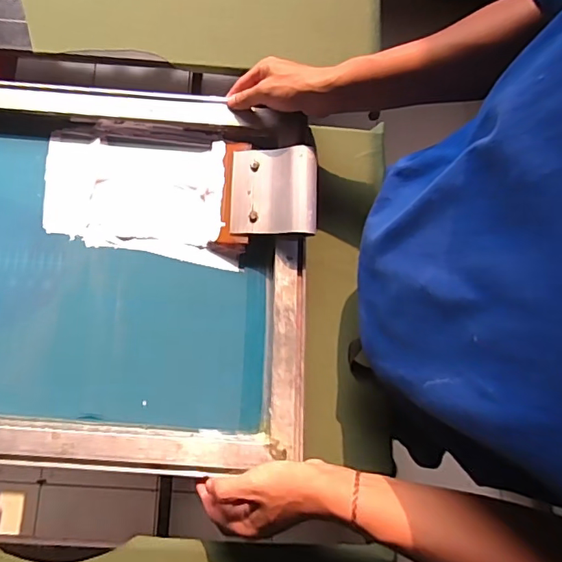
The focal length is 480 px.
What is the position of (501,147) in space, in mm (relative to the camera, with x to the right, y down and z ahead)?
(145, -93, 338)

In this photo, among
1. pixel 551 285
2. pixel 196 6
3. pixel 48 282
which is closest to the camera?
pixel 551 285

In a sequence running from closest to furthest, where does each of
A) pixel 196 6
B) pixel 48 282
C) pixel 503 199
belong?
pixel 503 199 < pixel 48 282 < pixel 196 6

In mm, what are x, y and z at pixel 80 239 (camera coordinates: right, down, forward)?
(-239, -51, 543)

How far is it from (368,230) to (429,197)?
10.6 cm

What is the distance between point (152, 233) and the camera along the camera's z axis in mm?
560

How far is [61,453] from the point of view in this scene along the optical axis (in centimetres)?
50.6

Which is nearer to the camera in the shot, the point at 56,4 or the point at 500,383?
the point at 500,383

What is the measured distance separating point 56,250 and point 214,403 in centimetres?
25.2

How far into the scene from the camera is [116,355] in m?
0.547

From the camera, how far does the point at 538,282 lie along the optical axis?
0.308 meters

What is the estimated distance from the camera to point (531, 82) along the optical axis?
31.6 centimetres

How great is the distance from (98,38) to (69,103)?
0.359 ft

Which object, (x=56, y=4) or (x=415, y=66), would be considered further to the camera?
(x=56, y=4)

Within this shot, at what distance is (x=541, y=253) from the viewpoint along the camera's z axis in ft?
1.003

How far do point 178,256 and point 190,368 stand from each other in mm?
127

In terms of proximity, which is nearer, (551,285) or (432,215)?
(551,285)

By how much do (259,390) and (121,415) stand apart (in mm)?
154

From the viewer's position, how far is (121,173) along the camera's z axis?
560mm

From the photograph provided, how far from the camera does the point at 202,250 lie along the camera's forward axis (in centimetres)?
56.8

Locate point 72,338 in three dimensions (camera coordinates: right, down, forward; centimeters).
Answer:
(-23.9, 6.2, 53.7)

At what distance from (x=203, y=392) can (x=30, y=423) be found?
7.35 inches

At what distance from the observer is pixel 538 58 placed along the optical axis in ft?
1.054
